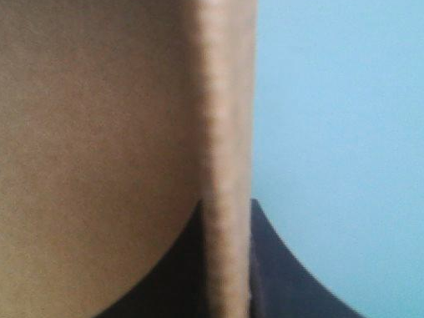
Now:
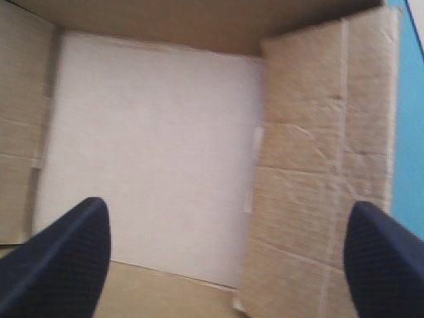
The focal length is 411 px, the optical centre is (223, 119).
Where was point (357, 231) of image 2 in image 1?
on the gripper
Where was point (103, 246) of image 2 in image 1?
on the gripper
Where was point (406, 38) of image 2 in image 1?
out of view
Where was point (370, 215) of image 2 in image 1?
on the gripper
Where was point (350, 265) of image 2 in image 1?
on the gripper
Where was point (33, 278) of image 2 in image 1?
on the gripper
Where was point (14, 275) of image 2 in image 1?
on the gripper
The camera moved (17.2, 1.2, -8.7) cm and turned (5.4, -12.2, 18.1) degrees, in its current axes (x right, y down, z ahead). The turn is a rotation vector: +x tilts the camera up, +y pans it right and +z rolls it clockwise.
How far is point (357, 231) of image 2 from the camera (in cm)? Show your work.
Same point in image 1: it moves with the camera, so can't triangulate
Depth ≈ 11.2 cm
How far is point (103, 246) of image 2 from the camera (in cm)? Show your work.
Same point in image 1: it moves with the camera, so can't triangulate
Depth ≈ 11.5 cm
